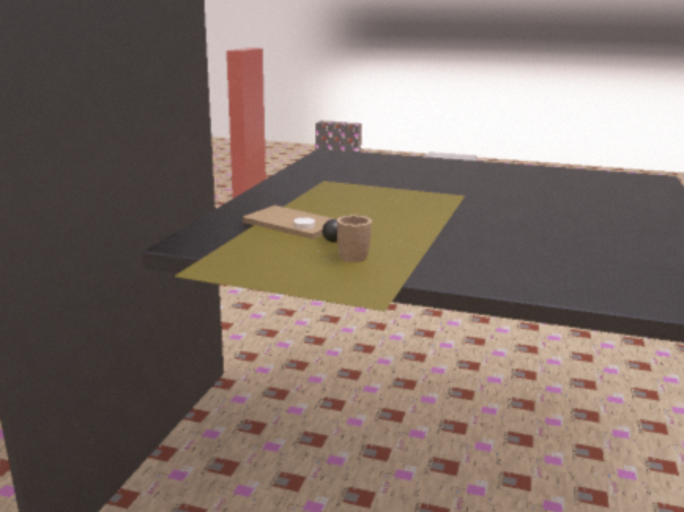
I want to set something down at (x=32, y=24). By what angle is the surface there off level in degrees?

90

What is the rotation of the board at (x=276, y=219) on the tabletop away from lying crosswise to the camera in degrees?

34

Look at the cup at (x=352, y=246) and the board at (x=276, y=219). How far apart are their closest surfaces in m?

0.08

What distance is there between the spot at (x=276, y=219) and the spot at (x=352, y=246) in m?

0.23

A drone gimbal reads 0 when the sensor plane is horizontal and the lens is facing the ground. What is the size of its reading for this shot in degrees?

69

